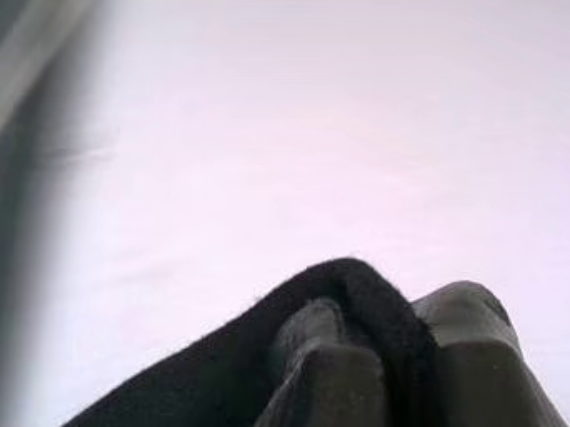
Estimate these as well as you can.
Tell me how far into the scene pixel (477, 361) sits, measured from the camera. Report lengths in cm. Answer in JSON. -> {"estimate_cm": 6.9}
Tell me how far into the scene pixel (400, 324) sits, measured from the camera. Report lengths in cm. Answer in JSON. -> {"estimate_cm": 8.0}
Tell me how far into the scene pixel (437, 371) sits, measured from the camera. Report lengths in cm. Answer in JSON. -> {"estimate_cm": 7.0}
